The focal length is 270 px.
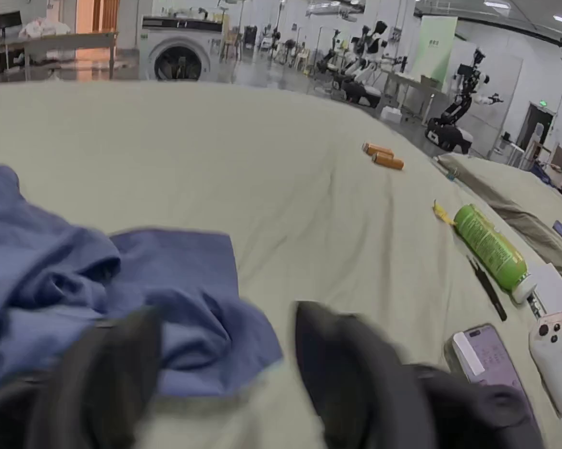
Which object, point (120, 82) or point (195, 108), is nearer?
point (195, 108)

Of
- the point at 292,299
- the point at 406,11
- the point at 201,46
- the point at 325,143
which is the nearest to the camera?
the point at 292,299

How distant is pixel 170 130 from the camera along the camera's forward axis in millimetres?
463

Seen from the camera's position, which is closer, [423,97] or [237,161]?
[237,161]

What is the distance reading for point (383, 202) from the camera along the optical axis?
42.0 centimetres

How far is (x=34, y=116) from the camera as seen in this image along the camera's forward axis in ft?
1.312

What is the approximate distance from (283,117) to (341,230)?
448 millimetres

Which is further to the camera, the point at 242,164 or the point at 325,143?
the point at 325,143

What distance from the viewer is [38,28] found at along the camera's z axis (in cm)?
106.4

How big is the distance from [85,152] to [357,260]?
415 millimetres

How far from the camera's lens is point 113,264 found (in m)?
0.154

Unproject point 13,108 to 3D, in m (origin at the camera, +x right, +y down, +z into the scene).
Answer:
(-0.673, -0.276, 0.414)

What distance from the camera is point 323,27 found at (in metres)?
6.381

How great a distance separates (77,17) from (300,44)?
6.054 meters

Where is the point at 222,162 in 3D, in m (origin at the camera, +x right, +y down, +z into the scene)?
(-0.090, -0.096, 0.407)

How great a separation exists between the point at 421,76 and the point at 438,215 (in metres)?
4.908

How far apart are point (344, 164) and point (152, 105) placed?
1.527 ft

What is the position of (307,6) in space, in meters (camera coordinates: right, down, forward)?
(1.018, -5.980, 6.002)

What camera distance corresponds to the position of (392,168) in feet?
1.859

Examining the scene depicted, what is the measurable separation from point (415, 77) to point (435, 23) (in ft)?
3.888

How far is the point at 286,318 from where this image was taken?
0.728 feet

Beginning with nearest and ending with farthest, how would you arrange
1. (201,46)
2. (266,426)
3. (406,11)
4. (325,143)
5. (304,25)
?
(266,426) < (325,143) < (201,46) < (406,11) < (304,25)

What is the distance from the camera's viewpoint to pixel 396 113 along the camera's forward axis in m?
3.903
